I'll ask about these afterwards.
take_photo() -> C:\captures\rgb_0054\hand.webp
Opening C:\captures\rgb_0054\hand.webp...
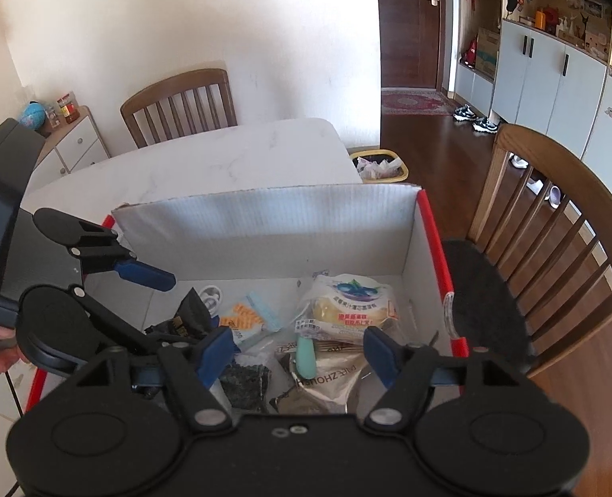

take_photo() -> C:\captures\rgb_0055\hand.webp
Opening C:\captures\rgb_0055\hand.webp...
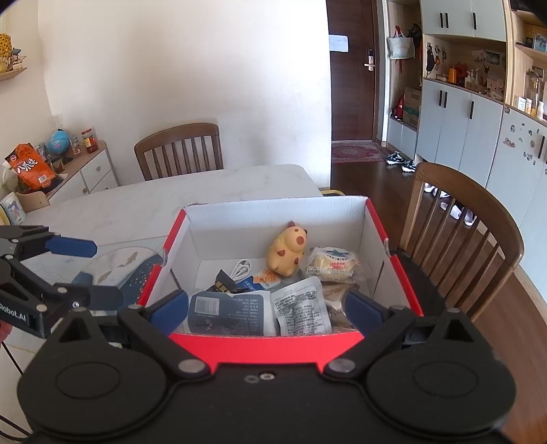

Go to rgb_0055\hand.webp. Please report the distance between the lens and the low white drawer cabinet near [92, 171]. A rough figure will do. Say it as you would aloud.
One hundred seven centimetres.

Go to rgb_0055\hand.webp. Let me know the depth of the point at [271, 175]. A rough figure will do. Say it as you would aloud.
Sixty-seven centimetres.

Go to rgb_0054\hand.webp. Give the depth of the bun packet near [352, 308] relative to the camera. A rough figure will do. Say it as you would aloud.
Twenty-one centimetres.

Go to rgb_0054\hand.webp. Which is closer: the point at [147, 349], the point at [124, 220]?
The point at [147, 349].

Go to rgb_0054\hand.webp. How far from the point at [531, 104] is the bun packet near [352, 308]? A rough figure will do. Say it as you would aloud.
Two hundred fourteen centimetres.

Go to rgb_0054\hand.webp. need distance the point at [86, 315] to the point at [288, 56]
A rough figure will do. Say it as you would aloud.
One hundred seventeen centimetres.

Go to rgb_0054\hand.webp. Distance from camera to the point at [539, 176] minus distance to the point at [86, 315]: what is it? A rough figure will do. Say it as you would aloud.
One hundred thirty-four centimetres.

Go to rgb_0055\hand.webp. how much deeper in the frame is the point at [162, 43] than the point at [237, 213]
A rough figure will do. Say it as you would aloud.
Fifty-five centimetres.

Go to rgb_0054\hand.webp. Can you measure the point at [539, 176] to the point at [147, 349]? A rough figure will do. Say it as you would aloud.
Two hundred sixteen centimetres.

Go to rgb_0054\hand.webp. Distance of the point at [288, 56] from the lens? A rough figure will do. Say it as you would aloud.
Ninety-nine centimetres.

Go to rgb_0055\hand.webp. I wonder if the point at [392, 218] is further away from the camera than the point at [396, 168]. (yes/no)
No.

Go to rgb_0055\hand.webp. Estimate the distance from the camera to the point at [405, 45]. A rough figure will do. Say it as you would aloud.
One hundred ninety centimetres.

